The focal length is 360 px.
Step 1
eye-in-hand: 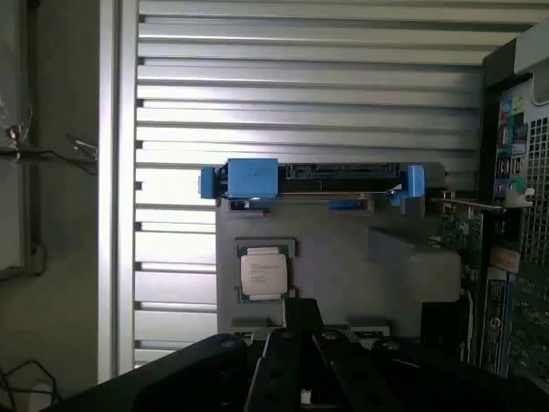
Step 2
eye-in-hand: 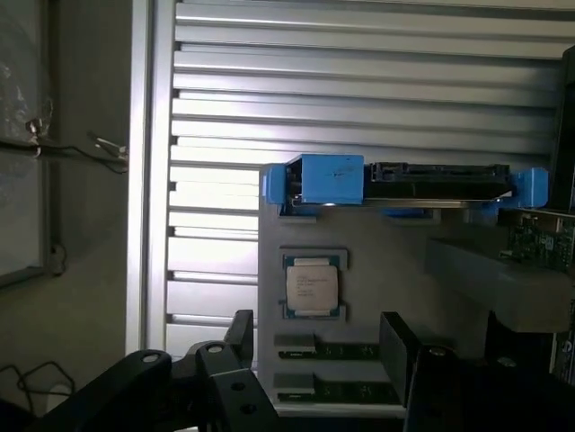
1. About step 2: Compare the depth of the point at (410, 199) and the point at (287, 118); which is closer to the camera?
point at (410, 199)
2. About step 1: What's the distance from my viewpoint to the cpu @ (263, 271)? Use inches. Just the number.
12.9
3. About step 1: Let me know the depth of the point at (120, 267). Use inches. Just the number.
13.8
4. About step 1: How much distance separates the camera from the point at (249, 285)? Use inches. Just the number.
12.8
